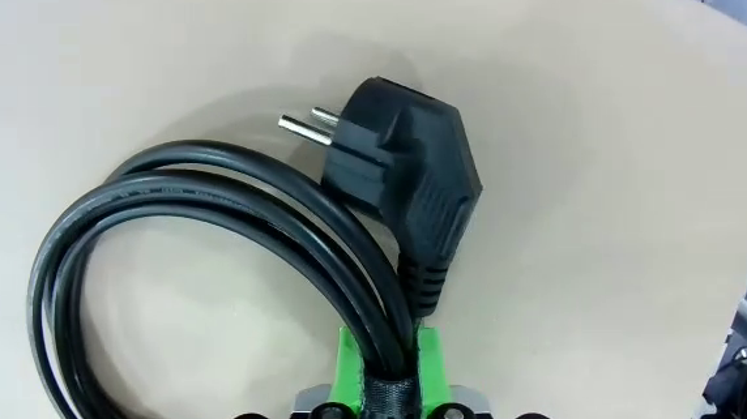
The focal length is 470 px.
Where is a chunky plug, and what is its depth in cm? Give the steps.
Pixel: (400, 161)
Edge pixels: (362, 211), (465, 138)
Apparent size = √((465 - 362)² + (211 - 138)²) = 126 px
Actual size ≈ 3.5 cm
Distance = focal length × actual size / apparent size = 470 × 3.5 / 126 = 13.1 cm
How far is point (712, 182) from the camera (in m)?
0.140
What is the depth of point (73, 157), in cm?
14.4
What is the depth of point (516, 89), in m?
0.134
